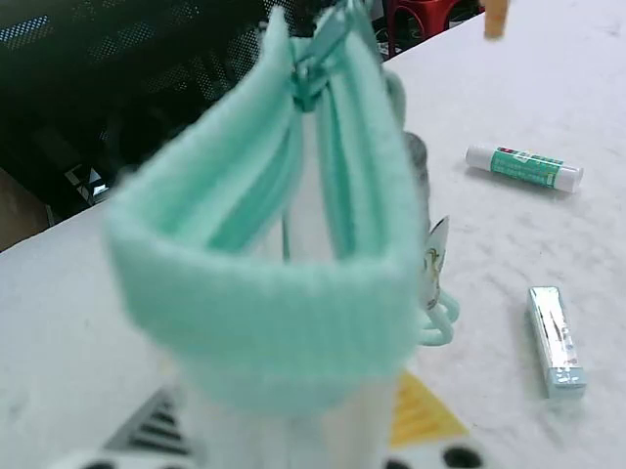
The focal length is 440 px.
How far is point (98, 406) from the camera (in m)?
0.303
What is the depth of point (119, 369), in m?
0.319
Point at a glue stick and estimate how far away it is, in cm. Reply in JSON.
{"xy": [523, 166], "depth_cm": 31.3}
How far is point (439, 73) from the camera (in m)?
0.463
